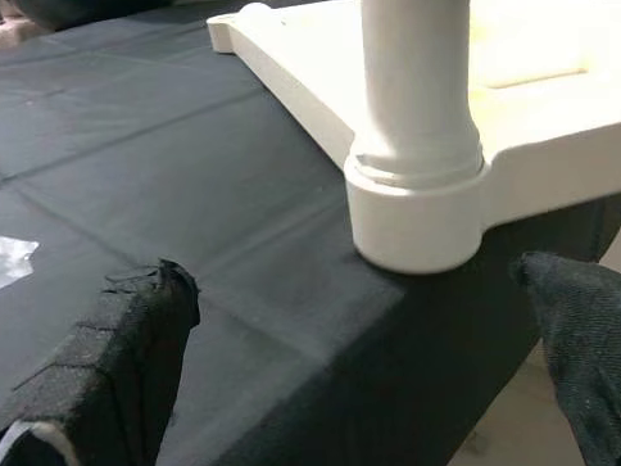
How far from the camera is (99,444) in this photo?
67mm

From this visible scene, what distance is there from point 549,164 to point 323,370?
12.4 centimetres

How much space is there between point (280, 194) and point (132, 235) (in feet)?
0.266

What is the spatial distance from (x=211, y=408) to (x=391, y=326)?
2.98 inches

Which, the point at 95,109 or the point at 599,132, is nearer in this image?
the point at 599,132

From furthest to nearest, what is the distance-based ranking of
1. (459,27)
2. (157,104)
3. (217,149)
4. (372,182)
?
(157,104), (217,149), (372,182), (459,27)

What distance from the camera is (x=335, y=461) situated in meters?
0.190

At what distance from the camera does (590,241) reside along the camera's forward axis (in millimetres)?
285

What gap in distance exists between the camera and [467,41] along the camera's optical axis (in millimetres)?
183

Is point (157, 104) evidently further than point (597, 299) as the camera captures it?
Yes

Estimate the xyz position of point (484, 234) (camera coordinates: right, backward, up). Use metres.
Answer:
(0.076, -0.224, -0.001)

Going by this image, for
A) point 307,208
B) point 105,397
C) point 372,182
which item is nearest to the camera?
point 105,397

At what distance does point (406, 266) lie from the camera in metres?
0.215

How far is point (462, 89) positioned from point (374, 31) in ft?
0.128

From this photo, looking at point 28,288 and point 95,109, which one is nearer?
point 28,288

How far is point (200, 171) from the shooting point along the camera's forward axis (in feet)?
1.093

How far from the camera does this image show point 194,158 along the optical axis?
13.81 inches

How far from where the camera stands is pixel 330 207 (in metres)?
0.275

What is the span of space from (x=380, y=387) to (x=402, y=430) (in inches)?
1.23

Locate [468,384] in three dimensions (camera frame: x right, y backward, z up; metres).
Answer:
(0.079, -0.255, -0.075)

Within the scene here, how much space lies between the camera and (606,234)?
0.300 metres

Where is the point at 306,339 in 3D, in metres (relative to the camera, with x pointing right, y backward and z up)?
(-0.001, -0.191, -0.039)

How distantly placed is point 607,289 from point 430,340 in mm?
150
